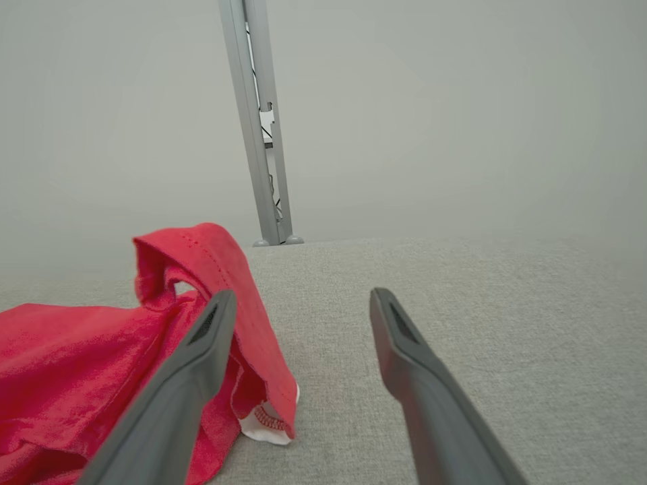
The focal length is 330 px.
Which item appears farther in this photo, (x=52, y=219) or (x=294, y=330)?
(x=52, y=219)

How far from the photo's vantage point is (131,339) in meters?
0.171

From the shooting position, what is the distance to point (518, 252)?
36.2 centimetres

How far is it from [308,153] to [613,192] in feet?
1.982

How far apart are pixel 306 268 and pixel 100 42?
54.1cm

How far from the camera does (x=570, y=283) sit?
307 mm

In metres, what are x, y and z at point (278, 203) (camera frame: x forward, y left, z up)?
(0.688, 0.094, 0.080)

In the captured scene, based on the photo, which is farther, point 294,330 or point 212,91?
point 212,91

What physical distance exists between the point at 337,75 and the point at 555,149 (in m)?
0.424

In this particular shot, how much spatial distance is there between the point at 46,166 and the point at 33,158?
26 millimetres

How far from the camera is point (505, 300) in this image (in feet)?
0.935

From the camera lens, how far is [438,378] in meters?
0.075

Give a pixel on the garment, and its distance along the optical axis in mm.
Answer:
[69,370], 156 mm

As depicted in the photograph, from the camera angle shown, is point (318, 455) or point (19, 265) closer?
point (318, 455)

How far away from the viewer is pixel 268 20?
55.8 cm

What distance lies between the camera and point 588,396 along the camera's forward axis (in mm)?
198

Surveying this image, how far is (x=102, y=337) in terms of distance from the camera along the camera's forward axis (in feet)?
0.541

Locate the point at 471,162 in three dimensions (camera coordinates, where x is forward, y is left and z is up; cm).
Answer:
(66.1, -27.7, 15.1)
